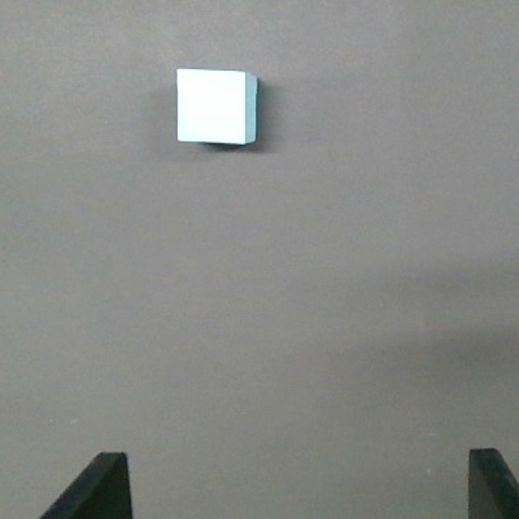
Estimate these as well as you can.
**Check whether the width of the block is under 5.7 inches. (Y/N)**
Y

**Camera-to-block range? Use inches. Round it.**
The range from the camera to the block is 19 inches.

